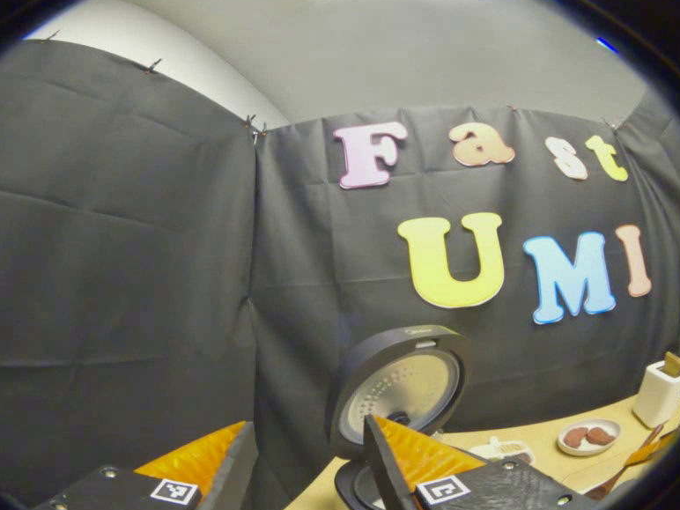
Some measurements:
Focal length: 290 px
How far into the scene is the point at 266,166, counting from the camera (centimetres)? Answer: 117.5 cm
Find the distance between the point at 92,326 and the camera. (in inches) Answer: 17.0 in
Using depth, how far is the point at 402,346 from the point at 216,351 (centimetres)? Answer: 67.1 cm
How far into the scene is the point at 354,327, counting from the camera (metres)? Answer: 0.864 m
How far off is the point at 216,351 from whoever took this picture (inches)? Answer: 30.1 in
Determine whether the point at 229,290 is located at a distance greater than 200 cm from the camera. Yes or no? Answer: no
